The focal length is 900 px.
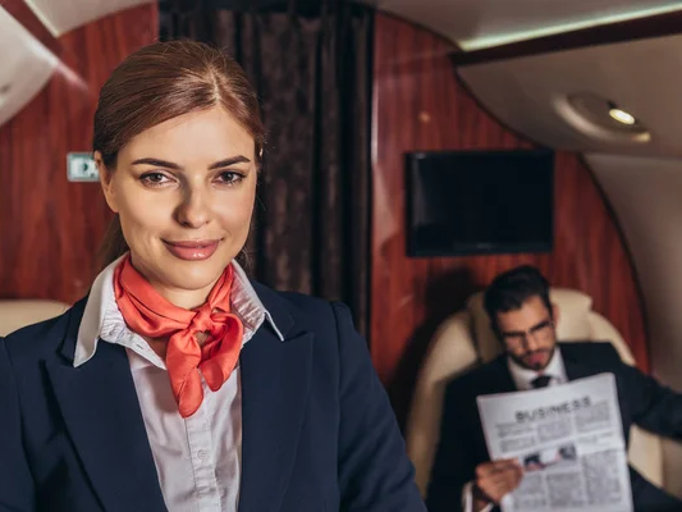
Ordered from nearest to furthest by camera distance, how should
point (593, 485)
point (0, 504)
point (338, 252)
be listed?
point (0, 504) < point (593, 485) < point (338, 252)

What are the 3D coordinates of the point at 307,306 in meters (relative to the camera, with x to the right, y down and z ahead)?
(-0.05, 0.07, 1.28)

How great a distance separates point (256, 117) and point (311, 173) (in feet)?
6.44

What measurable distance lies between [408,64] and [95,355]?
219 centimetres

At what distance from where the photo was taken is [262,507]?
44.1 inches

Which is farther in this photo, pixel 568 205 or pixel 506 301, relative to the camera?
pixel 568 205

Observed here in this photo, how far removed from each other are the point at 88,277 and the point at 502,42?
1514 mm

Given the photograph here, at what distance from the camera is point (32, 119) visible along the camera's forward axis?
280 cm

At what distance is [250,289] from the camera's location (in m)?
1.25

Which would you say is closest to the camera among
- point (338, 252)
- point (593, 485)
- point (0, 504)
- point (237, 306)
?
point (0, 504)

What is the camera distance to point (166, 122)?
1.05 meters

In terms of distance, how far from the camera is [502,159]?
10.7 ft

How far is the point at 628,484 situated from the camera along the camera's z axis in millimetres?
2699

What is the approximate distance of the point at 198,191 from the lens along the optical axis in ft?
3.50

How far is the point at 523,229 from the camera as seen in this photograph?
3.31 meters

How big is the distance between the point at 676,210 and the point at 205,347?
89.5 inches

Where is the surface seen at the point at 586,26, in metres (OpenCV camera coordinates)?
(0.65, -0.61, 2.37)

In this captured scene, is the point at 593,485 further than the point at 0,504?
Yes

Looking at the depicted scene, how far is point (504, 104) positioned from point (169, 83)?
2.18 metres

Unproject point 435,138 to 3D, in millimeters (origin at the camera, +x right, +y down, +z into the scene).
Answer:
(337, -416, 3183)

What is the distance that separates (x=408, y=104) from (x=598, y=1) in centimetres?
106

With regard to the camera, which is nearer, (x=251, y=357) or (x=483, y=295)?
(x=251, y=357)

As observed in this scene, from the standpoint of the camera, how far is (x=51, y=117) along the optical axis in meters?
2.81
